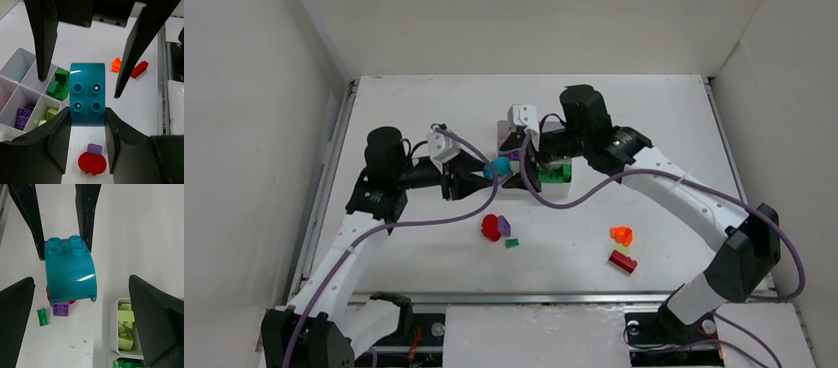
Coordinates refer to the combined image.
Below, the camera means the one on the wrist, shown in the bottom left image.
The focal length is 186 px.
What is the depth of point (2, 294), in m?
0.10
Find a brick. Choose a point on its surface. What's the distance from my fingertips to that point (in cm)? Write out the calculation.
Where the fingertips would meet: at (81, 280), depth ~ 14.9 cm
Brick: at (70, 271), depth ~ 12.2 cm
Forward = object depth - fingertip depth = 12.2 - 14.9 = -2.7 cm
Right of the fingertips ~ -0.6 cm
Down from the fingertips ~ -0.9 cm
Distance = sqrt(forward**2 + right**2 + down**2) = sqrt((-2.7)**2 + (-0.6)**2 + (-0.9)**2) = 2.9 cm
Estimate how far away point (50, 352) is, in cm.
35.9
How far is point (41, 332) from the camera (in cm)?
37.0
